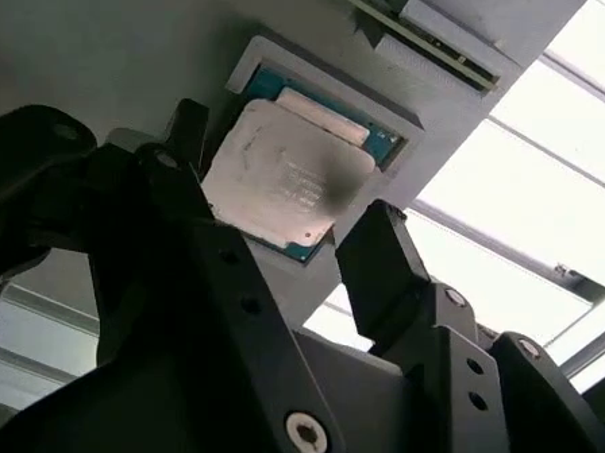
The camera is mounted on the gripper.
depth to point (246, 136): 15.2 cm
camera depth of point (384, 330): 12.6 cm
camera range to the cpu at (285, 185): 16.2 cm
